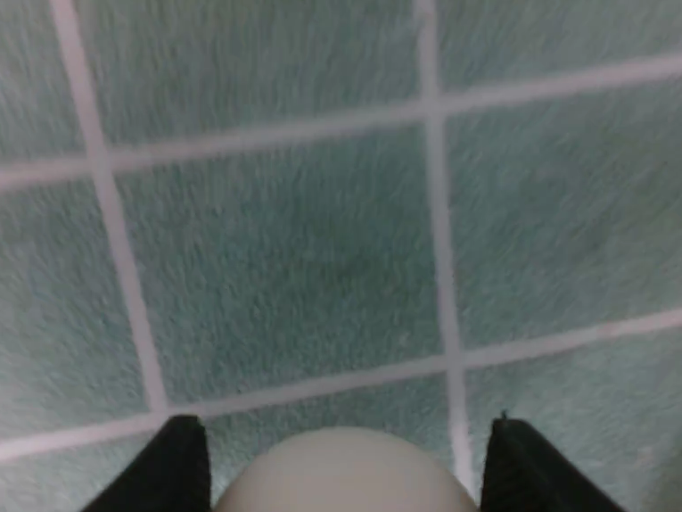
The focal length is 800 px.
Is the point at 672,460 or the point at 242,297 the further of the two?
the point at 672,460

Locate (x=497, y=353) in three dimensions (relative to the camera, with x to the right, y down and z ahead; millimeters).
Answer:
(26, 16, 134)

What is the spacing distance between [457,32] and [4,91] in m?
0.064

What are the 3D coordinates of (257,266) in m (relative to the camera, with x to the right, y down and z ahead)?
(-0.013, 0.002, 0.123)

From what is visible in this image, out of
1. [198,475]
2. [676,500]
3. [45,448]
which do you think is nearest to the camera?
[198,475]

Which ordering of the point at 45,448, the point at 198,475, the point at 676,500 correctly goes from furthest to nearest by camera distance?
the point at 676,500, the point at 45,448, the point at 198,475

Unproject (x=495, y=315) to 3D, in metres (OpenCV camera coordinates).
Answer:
(0.025, 0.010, 0.132)

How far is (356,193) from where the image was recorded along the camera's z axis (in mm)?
122

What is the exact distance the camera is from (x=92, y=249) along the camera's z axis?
0.118 m

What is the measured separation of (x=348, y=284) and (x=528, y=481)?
44mm

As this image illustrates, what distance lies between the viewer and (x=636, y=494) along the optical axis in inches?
5.77

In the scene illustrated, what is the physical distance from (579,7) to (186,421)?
8.3 centimetres

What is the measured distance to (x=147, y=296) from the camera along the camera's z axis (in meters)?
0.122

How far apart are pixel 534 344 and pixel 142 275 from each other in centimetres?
6.5

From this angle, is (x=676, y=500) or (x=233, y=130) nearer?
(x=233, y=130)

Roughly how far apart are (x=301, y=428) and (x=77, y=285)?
0.043 metres

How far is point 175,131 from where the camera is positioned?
115 millimetres

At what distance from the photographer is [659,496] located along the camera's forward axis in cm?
14.8

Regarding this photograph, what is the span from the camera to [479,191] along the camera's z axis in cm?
12.5

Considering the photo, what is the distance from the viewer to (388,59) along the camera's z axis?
0.117 m

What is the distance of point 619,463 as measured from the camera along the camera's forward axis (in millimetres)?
144

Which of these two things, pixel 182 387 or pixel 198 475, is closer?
pixel 198 475
